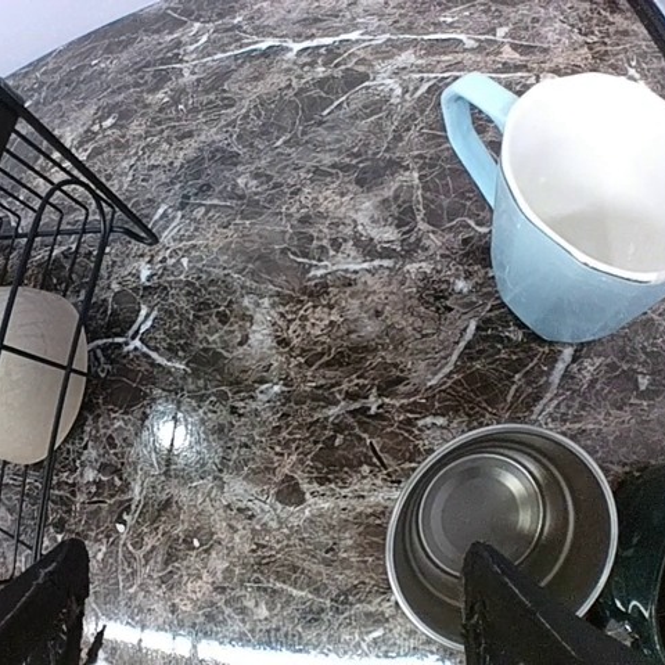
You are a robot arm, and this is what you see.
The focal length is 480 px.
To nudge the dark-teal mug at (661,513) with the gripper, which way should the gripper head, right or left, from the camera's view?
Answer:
Right.
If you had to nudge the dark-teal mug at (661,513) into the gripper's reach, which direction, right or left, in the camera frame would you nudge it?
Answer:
Left.
